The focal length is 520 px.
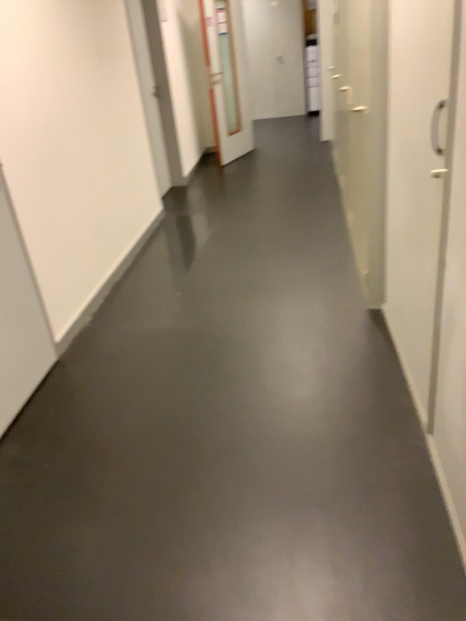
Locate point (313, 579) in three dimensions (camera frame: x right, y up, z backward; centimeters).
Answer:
(23, -78, -146)

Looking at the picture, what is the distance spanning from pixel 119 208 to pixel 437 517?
3.08m

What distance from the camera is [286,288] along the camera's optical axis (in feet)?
10.3

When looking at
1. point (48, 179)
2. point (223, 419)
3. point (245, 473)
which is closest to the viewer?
point (245, 473)

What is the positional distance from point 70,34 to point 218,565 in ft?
10.0

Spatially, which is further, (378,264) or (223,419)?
(378,264)

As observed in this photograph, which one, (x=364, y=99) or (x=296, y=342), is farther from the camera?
(x=296, y=342)

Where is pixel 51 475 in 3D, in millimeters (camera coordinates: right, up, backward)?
(-675, -641, -1941)

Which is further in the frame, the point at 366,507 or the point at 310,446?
the point at 310,446

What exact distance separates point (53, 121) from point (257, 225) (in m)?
1.86

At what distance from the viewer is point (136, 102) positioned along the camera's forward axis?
4445mm

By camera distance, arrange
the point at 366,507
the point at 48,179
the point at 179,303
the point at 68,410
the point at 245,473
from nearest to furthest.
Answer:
the point at 366,507 < the point at 245,473 < the point at 68,410 < the point at 48,179 < the point at 179,303

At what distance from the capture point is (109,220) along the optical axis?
12.2ft

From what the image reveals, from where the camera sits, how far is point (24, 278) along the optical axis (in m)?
2.55

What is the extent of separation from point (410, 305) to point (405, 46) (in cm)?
84

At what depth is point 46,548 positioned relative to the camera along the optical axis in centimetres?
165

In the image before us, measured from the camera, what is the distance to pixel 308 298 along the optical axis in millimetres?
3000

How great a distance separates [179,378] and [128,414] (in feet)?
1.02

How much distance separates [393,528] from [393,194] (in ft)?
3.81

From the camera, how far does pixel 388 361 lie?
2359mm

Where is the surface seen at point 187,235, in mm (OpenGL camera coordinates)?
(-361, 550, -4180)

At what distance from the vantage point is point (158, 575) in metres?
1.53

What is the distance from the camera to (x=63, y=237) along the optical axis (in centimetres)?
297
